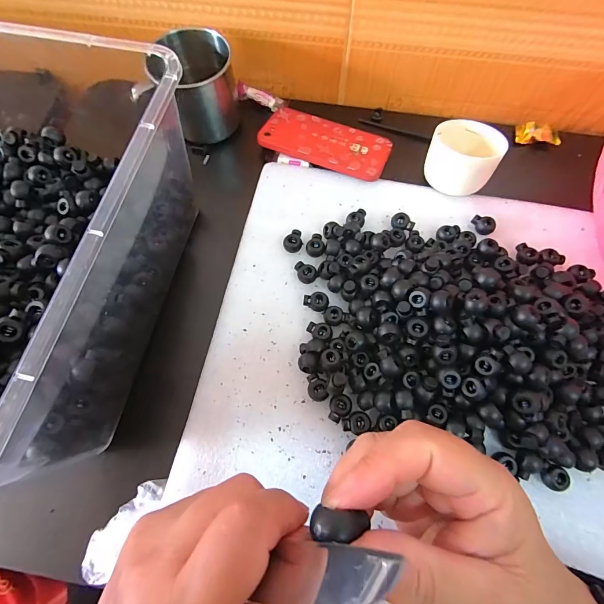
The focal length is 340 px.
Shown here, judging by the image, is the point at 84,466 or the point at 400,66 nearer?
the point at 84,466

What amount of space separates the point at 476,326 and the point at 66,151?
1.243ft

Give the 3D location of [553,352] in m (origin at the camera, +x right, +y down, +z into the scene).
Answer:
(0.192, 0.039, 0.261)

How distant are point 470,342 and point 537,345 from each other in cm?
5.2

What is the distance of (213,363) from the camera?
294mm

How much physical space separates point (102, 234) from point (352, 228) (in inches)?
8.34

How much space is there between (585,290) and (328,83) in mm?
342

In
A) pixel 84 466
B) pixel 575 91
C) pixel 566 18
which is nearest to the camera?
pixel 84 466

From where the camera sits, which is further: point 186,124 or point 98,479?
point 186,124

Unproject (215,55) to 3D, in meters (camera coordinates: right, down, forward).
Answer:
(-0.088, -0.250, 0.347)

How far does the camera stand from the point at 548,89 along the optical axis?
369 millimetres

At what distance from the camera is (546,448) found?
0.812 feet

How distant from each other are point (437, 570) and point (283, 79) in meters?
0.457

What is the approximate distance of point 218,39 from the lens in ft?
1.101

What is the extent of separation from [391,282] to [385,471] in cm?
18.3

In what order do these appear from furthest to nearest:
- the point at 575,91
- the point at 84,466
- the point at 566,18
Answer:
the point at 575,91 → the point at 566,18 → the point at 84,466

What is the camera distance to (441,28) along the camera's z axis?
0.331 m

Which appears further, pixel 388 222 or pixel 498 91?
pixel 498 91

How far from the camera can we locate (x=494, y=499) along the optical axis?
0.127m

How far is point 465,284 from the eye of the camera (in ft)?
0.911

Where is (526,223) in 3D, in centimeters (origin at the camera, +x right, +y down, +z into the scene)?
(22.2, -7.8, 33.9)

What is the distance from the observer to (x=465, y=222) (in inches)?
13.38

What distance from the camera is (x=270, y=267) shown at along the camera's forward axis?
326 mm
